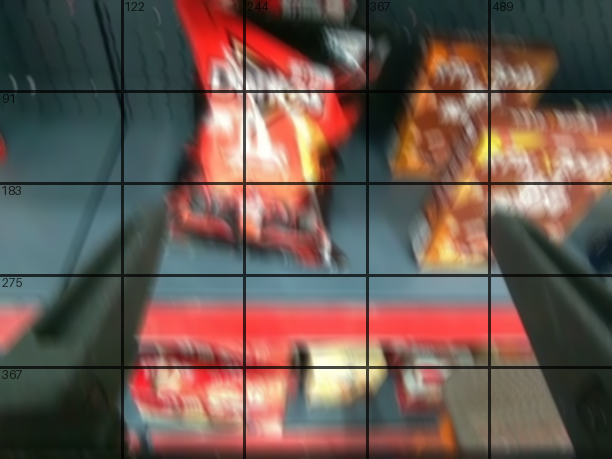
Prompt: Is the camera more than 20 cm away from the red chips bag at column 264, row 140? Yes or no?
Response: yes

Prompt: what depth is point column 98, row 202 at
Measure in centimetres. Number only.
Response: 45.8

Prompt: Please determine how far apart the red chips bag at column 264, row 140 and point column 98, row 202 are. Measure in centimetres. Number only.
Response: 22.2

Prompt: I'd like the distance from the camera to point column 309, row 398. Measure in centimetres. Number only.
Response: 69.6

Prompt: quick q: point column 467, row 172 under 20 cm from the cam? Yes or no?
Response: no

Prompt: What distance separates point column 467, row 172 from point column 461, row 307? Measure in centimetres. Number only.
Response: 14.9

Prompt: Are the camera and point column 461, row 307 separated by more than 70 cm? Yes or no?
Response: no

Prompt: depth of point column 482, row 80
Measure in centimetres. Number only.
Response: 43.9

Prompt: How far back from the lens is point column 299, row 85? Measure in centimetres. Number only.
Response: 35.5

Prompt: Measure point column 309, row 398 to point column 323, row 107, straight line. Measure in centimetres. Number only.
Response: 51.2

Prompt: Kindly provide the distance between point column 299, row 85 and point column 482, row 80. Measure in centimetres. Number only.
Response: 21.3

